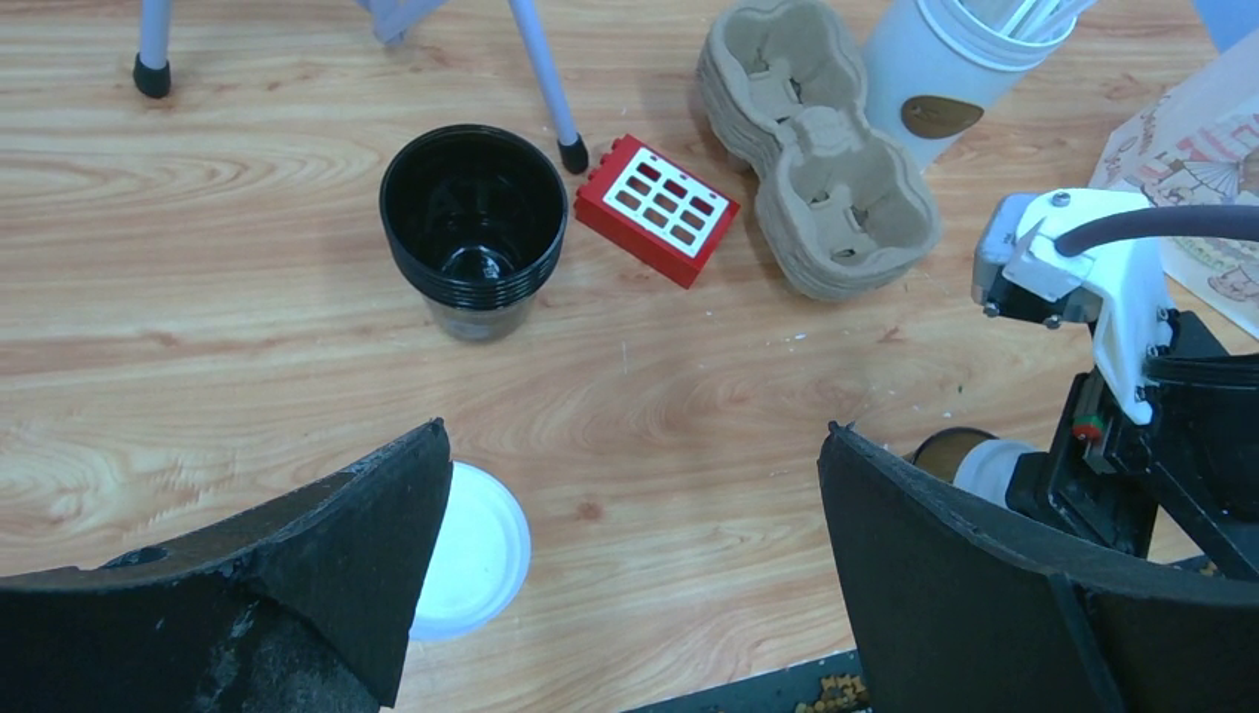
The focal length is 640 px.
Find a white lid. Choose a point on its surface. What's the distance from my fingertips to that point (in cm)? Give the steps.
Where the fingertips would meet: pixel (635, 438), depth: about 14.9 cm
White lid: pixel (474, 580), depth: about 33.3 cm
Forward = object depth - fingertip depth = 33.3 - 14.9 = 18.4 cm
Right of the fingertips: about -8.5 cm
Down from the fingertips: about 9.6 cm
Distance = sqrt(forward^2 + right^2 + down^2) = sqrt(18.4^2 + (-8.5)^2 + 9.6^2) = 22.4 cm
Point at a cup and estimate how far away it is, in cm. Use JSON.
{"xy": [474, 199], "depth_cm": 36.1}
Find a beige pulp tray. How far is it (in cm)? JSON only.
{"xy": [845, 204], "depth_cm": 46.3}
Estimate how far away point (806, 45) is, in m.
0.460
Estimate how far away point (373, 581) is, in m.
0.105
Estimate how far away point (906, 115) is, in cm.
45.7
